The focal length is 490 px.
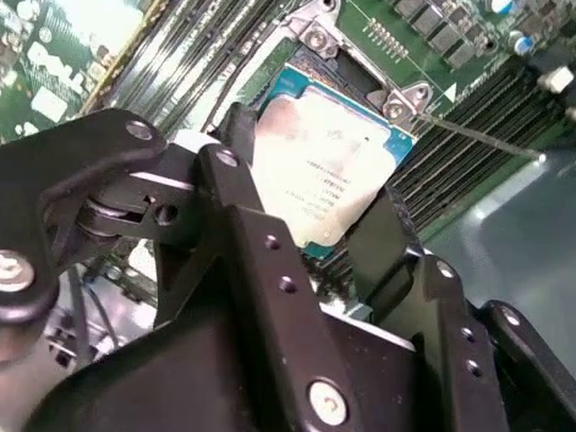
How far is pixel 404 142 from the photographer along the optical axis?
5.87 inches

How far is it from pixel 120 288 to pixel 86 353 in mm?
51

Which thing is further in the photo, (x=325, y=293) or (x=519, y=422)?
(x=325, y=293)

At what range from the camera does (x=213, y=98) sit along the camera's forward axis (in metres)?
0.21

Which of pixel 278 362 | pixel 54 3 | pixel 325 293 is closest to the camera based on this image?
pixel 278 362

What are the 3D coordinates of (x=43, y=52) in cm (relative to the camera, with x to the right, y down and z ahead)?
(-10.7, -7.2, 20.6)

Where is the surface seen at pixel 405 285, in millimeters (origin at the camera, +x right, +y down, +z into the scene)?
(30, 18, 125)

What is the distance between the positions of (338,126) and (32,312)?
0.10 meters

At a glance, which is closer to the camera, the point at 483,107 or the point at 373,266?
the point at 373,266

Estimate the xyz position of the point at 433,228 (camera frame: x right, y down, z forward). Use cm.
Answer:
(7.4, 0.6, 25.0)

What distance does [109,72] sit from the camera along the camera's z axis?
0.21 metres

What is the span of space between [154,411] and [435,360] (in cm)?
5.4

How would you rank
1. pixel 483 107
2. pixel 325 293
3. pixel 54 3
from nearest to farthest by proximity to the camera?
1. pixel 54 3
2. pixel 483 107
3. pixel 325 293

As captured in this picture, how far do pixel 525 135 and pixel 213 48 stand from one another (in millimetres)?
144

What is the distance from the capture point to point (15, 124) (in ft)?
0.74

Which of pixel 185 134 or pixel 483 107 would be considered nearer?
pixel 185 134

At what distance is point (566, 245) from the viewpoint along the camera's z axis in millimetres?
193

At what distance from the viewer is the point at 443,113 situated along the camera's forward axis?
0.716 feet

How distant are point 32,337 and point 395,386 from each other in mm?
58

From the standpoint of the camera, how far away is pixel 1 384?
6.0 centimetres

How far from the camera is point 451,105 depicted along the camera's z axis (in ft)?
0.71

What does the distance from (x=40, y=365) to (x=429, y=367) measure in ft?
0.21

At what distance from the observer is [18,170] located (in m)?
0.08
